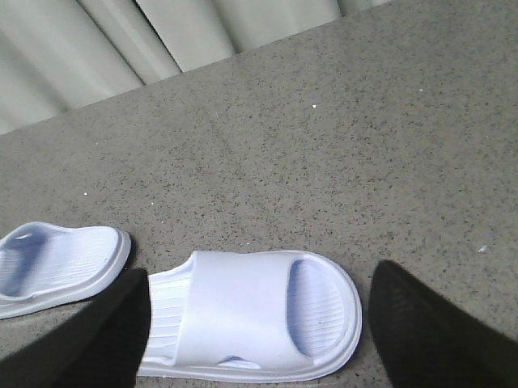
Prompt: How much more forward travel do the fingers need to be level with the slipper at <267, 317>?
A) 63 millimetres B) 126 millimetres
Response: B

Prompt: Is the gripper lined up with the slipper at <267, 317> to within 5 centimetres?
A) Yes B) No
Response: B

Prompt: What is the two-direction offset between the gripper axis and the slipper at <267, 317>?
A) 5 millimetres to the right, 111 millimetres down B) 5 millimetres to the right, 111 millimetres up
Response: A

